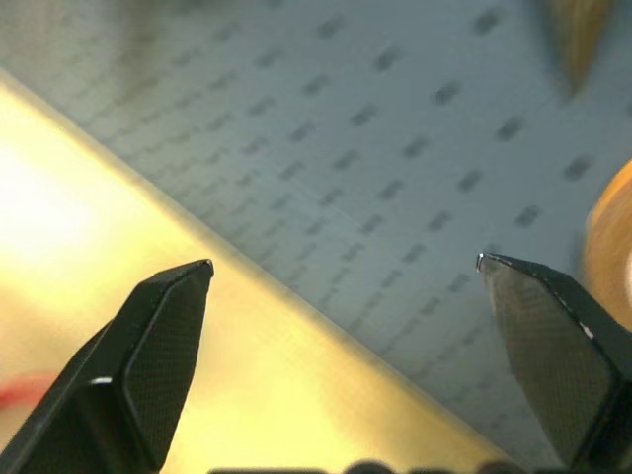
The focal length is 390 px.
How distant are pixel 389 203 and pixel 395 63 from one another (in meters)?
0.061

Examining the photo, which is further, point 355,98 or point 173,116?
point 173,116

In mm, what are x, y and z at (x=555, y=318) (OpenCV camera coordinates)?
(47, 16, 73)

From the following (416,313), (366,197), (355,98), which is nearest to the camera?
(355,98)

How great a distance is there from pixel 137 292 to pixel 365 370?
8.10 inches

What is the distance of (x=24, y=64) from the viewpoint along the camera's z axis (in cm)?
27.6

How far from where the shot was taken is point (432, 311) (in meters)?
0.201

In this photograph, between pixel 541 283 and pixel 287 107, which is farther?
pixel 287 107

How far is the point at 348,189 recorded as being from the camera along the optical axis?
184 millimetres

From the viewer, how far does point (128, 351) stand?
0.063 metres

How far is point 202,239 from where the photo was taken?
27.4cm

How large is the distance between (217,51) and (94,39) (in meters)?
0.097

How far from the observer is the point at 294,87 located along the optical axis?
166 mm

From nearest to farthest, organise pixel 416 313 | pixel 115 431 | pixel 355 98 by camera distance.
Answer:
1. pixel 115 431
2. pixel 355 98
3. pixel 416 313

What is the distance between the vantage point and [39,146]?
30.3 cm

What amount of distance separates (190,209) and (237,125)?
0.088 m

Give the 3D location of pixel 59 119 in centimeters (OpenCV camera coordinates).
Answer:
(-19.1, -8.9, 29.1)

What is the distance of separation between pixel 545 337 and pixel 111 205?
0.942 feet

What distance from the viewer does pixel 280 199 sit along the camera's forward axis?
21.1 centimetres

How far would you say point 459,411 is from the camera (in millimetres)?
235

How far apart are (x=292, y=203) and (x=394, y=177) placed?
0.063 metres

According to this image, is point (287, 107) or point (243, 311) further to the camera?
point (243, 311)

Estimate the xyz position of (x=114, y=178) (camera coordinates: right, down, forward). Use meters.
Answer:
(-0.150, -0.044, 0.294)
